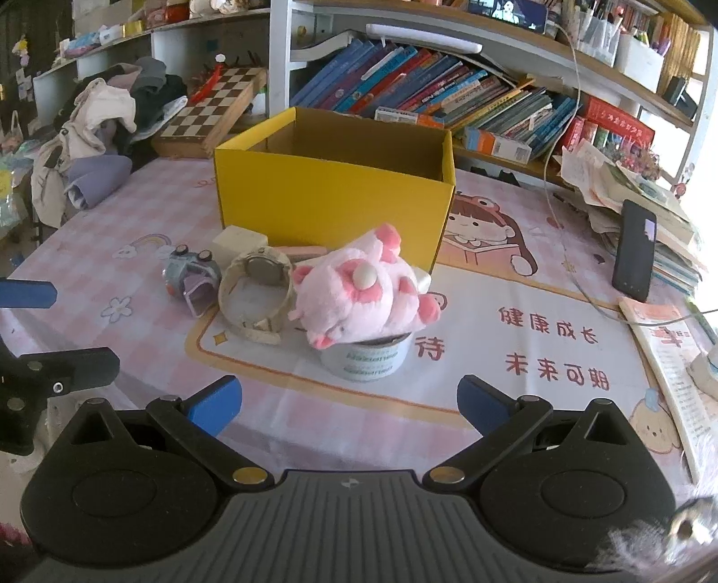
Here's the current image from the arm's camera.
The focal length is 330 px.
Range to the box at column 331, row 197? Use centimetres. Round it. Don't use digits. thirty centimetres
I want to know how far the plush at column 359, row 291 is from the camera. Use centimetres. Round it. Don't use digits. nineteen centimetres
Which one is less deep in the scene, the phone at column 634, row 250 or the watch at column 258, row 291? the watch
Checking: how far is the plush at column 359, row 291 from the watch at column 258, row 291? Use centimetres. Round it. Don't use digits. sixteen centimetres
